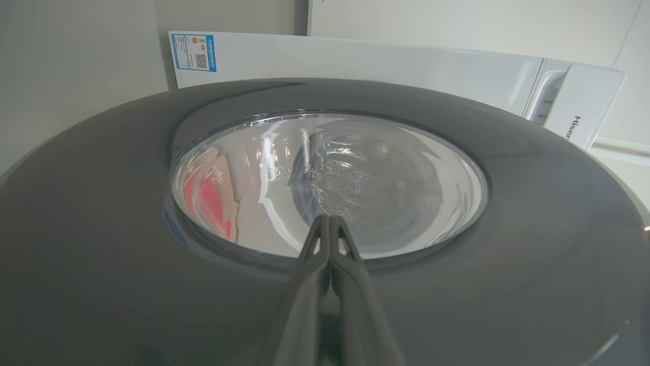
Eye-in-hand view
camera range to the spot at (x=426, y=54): 36.1 centimetres
